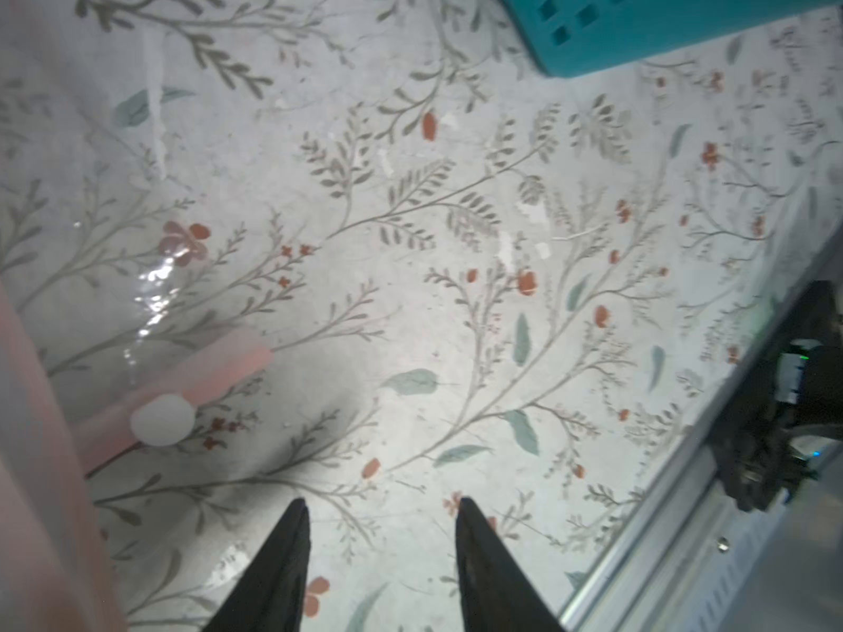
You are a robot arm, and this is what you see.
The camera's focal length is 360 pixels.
How long is a straight line from the fingertips to the teal basket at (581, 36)? A rough figure will do. Say it as you would aloud.
=> seven inches
